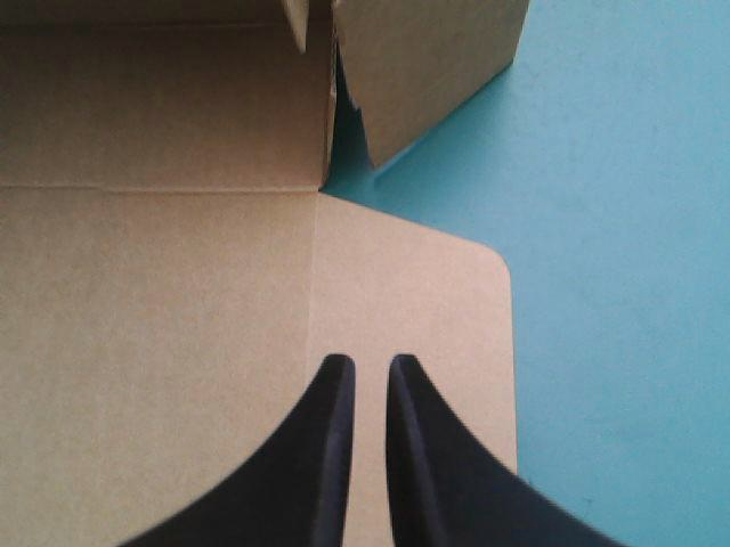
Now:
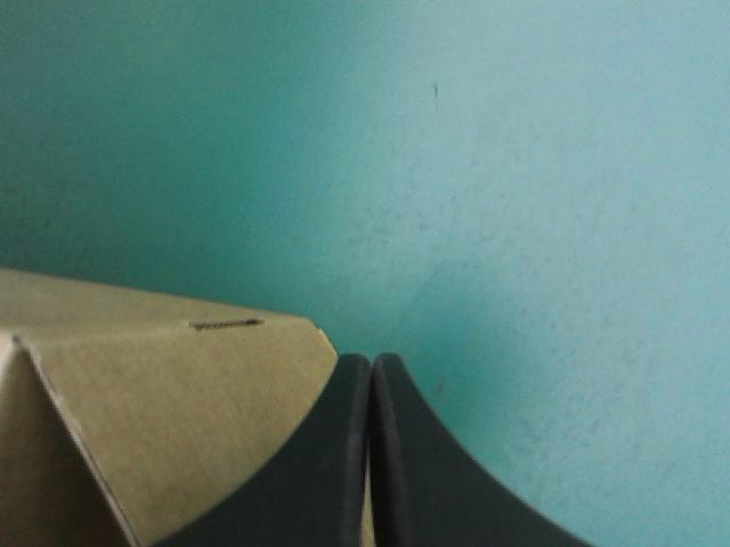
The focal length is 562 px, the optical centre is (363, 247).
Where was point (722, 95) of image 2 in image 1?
out of view
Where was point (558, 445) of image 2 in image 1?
[554, 75]
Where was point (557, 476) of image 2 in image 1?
[558, 98]
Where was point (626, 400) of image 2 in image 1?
[602, 33]
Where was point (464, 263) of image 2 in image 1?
out of view
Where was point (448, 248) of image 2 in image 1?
out of view
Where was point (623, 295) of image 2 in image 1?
out of view
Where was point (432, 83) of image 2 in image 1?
out of view
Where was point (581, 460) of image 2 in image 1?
[575, 82]
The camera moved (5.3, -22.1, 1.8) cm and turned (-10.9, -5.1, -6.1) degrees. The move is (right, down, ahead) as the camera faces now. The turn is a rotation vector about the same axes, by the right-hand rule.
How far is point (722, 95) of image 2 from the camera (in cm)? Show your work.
Same point in image 1: out of view, so can't triangulate
Depth ≈ 25.3 cm
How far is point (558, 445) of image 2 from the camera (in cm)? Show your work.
Same point in image 1: (554, 75)
Lens distortion: small
With the camera's turn undone = (554, 75) rotated by (10.9, 5.1, 6.1) degrees = (656, -33)
Parallax in y = -33 - 445 = -478 px
Pixels from centre = -33 - 247 = -280 px
Depth = (focal length · move down - pixels from centre · move ahead) / parallax = (562 · (-22.1) - (-280) · 1.8) / (-478) = (-12420.2 - (-504)) / (-478) = -11916.2 / (-478) = 24.9 cm
